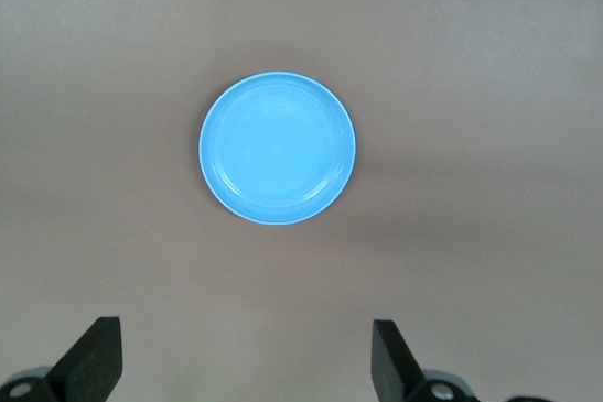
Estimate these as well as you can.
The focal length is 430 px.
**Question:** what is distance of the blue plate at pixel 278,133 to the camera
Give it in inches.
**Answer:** Around 21.7 in.

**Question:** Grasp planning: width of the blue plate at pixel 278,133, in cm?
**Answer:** roughly 19.8 cm

